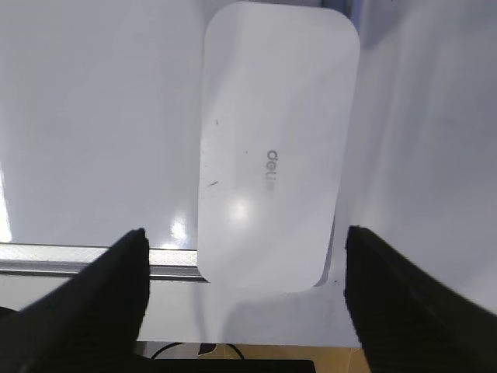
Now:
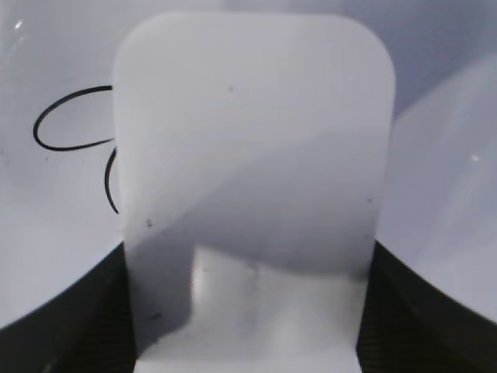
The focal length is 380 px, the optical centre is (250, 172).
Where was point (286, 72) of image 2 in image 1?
out of view
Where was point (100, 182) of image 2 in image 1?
out of view
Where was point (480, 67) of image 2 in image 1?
out of view
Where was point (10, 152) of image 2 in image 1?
out of view
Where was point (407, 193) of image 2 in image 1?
out of view
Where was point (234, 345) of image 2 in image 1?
out of view
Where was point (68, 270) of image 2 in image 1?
out of view
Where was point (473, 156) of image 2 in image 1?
out of view
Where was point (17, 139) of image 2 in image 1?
out of view
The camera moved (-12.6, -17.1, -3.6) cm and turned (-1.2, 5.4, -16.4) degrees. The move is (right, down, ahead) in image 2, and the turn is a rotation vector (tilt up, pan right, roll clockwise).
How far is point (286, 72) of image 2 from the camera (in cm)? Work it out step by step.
In image 1: out of view, so can't triangulate
Depth ≈ 8.4 cm
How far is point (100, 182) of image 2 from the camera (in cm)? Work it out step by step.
In image 1: out of view, so can't triangulate
Depth ≈ 17.4 cm
